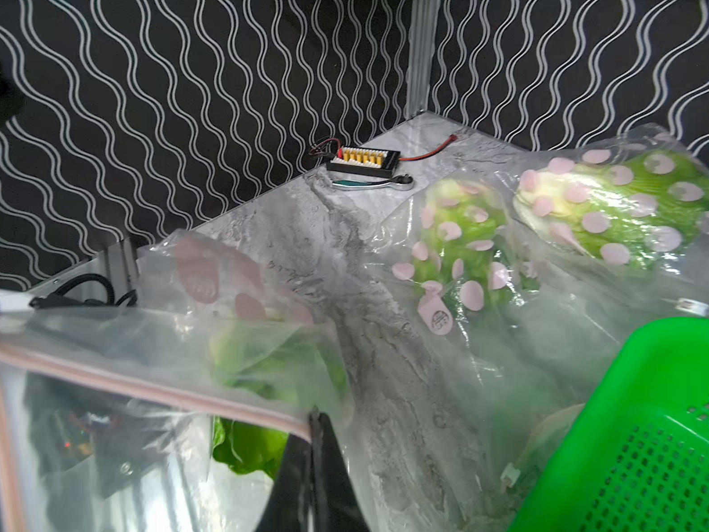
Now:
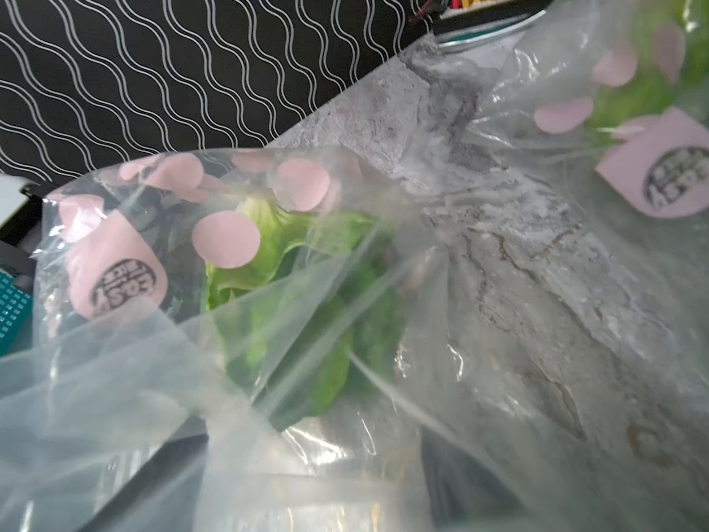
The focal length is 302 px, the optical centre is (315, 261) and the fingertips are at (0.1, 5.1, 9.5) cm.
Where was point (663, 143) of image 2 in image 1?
[435, 307]
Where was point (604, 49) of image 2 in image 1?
[416, 240]
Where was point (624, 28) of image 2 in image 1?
[423, 233]
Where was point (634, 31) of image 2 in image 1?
[426, 237]
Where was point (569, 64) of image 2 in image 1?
[403, 241]
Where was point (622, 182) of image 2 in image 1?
[425, 318]
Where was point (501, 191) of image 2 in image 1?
[376, 296]
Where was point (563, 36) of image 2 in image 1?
[400, 225]
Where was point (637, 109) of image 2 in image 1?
[429, 275]
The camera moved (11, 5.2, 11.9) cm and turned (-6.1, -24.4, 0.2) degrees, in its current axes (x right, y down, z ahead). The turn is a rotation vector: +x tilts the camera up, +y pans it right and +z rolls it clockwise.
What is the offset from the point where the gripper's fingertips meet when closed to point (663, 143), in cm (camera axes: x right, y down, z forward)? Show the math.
Match in image 1: (435, 307)
Lens distortion: small, but non-square pixels can throw off triangulation
Depth: about 11.3 cm
Right of the camera: about 13.1 cm
Down from the camera: about -4.1 cm
Offset = (right, down, depth) - fingertips = (13.1, -4.1, 11.3) - (0.1, 5.1, 9.5) = (13.0, -9.2, 1.8) cm
Would the fingertips close on that exact spot? no
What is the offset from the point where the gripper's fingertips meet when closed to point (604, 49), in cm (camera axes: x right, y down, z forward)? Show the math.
Match in image 1: (416, 240)
Lens distortion: small, but non-square pixels can throw off triangulation
Depth: about 16.9 cm
Right of the camera: about 16.3 cm
Down from the camera: about -11.1 cm
Offset = (right, down, depth) - fingertips = (16.3, -11.1, 16.9) - (0.1, 5.1, 9.5) = (16.2, -16.2, 7.4) cm
Would the fingertips close on that exact spot? no
